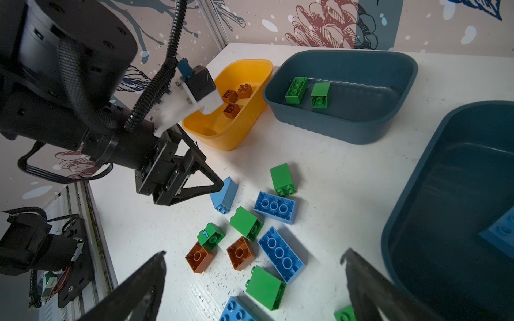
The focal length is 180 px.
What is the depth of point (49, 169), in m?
0.57
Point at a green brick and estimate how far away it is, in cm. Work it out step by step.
Pixel: (245, 222)
Endpoints: (233, 215), (258, 232)
Size in pixels = √((258 − 233)² + (232 − 215)²) = 30 px
Physical size ≈ 4.8 cm
Depth = focal length × physical size / size in pixels = 180 × 4.8 / 30 = 28.8 cm
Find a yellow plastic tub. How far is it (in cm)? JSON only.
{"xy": [223, 133], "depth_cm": 36.1}
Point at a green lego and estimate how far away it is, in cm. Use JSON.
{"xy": [265, 286], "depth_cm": 22.6}
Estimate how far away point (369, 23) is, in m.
0.41
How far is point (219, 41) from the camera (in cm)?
78.4
